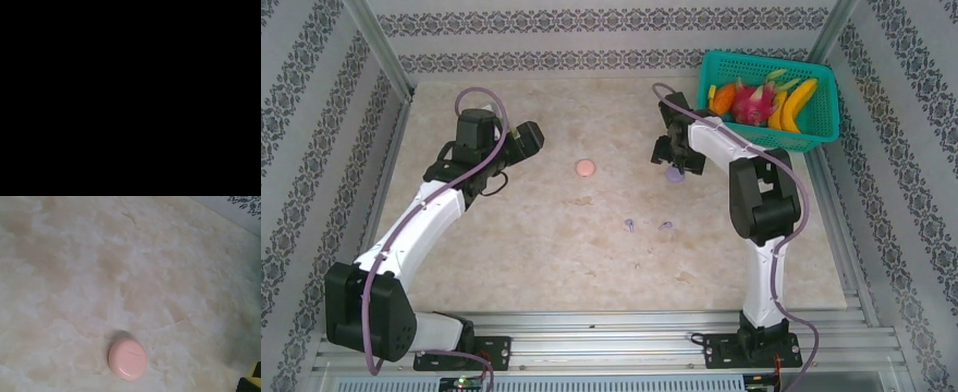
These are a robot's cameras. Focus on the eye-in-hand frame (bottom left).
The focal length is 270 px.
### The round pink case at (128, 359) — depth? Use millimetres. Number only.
319

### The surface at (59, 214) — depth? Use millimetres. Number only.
351

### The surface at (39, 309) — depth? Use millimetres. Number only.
296

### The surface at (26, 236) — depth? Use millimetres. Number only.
314

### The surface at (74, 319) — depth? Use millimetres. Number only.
318

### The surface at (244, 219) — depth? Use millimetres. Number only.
588

